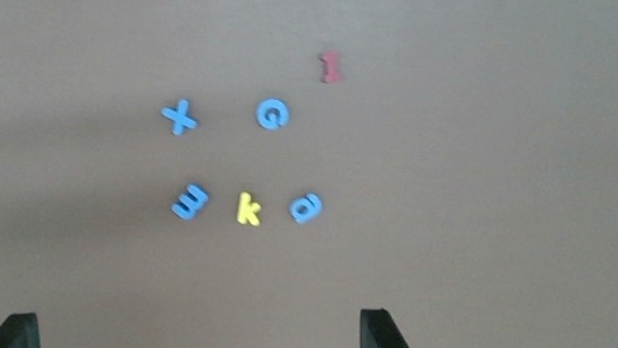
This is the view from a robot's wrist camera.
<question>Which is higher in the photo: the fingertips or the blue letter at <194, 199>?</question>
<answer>the blue letter at <194, 199></answer>
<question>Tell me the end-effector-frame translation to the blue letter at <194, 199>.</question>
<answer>left 31 mm; down 77 mm; forward 430 mm</answer>
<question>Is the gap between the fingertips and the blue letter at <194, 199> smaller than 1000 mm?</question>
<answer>yes</answer>
